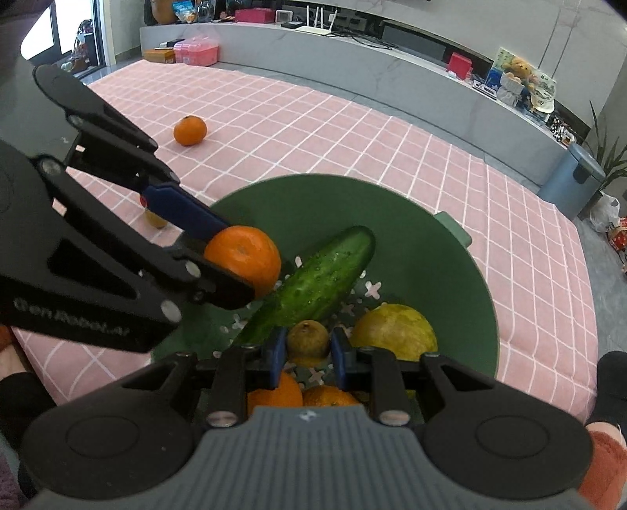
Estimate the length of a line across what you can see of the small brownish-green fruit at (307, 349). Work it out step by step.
Physical span ≈ 2.6 cm
Edges: (306, 368), (309, 319)
Apparent span = √((309 − 306)² + (368 − 319)²) = 49 px
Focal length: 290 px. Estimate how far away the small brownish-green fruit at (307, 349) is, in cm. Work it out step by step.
Depth = focal length × physical span ÷ apparent span = 290 × 2.6 ÷ 49 = 15.4 cm
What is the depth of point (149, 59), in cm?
163.0
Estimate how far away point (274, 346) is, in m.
0.120
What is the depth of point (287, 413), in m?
0.055
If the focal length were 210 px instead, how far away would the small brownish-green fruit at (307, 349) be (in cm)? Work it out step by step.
Depth = focal length × physical span ÷ apparent span = 210 × 2.6 ÷ 49 = 11.1 cm
